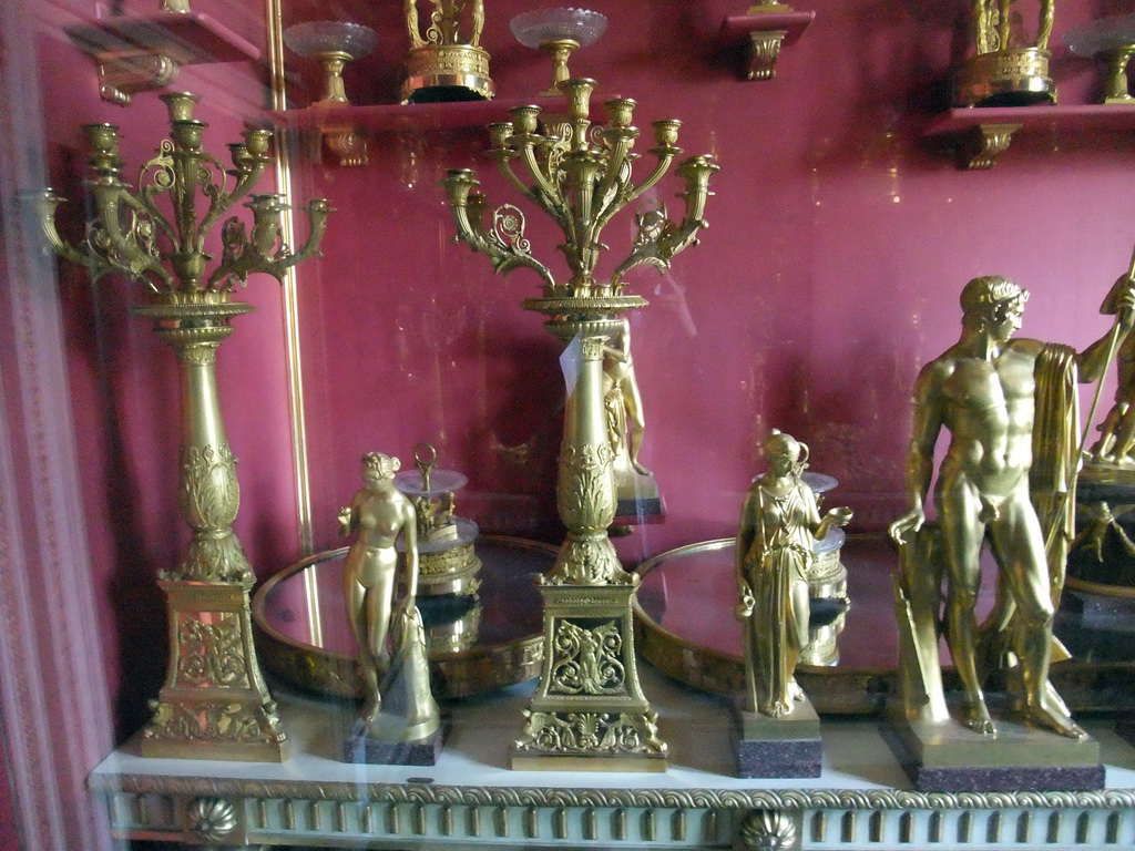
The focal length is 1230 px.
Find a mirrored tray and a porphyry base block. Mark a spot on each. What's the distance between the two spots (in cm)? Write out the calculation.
Mirrored tray: pixel (450, 619), depth ≈ 156.3 cm
Porphyry base block: pixel (994, 759), depth ≈ 130.8 cm
Difference in the image plane ≈ 61.2 cm
Depth difference = 156.3 - 130.8 = 25.5 cm
Total distance = √(difference in the image plane² + depth difference²) = √(61.2² + 25.5²) = 66.3 cm
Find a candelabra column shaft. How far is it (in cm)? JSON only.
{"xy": [208, 572], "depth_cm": 137.4}
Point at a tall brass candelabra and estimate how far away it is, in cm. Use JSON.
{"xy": [586, 323], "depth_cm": 132.4}
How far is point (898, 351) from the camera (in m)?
1.680
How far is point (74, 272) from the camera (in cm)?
128.5
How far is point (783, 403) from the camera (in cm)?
172.5
